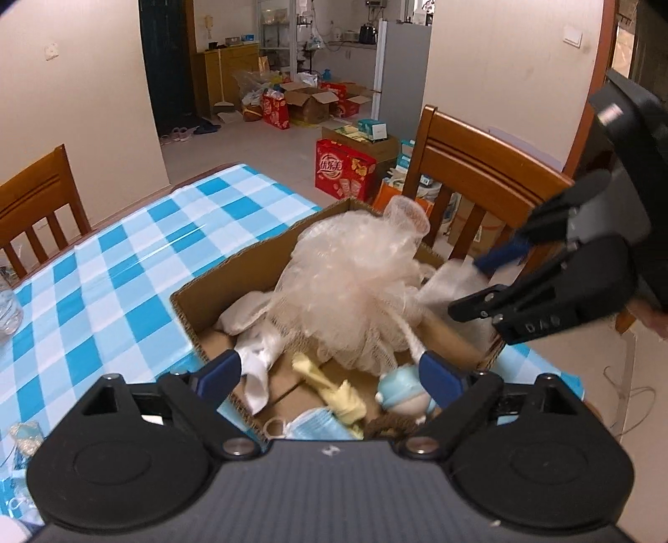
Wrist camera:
depth reading for the point at [326, 73] (metres): 3.82
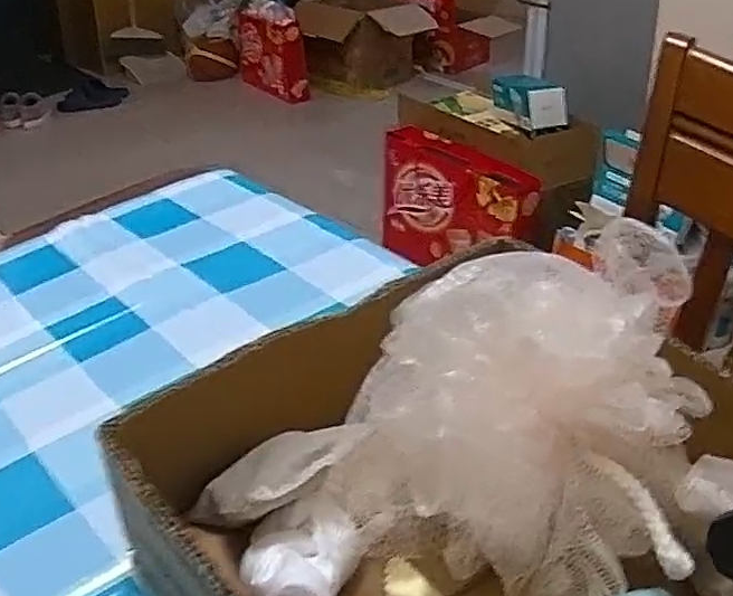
depth reading for the point at [577, 194] (metres): 1.92
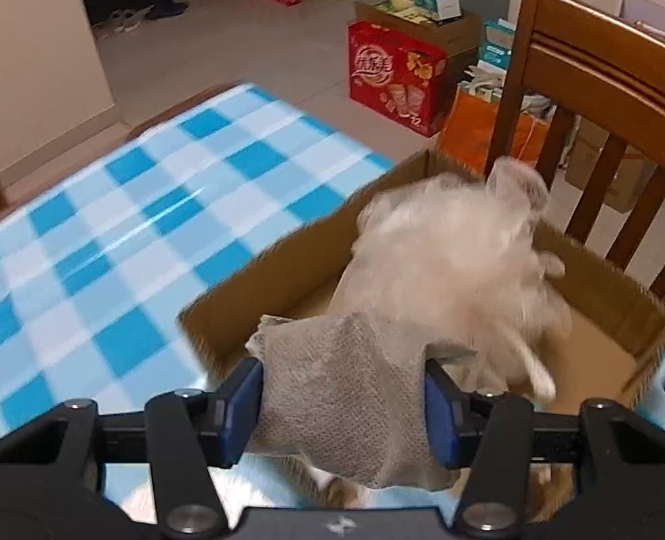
depth reading for the point at [522, 252] (metres): 0.28
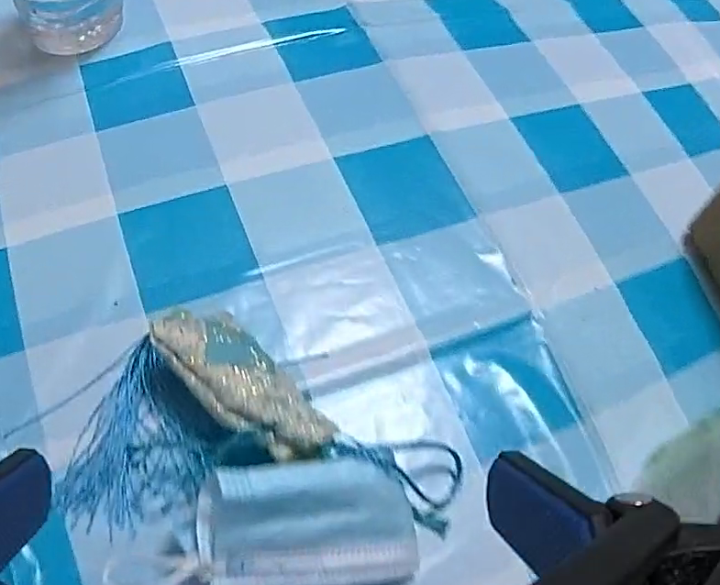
depth reading for the point at [77, 436] (metres): 0.26
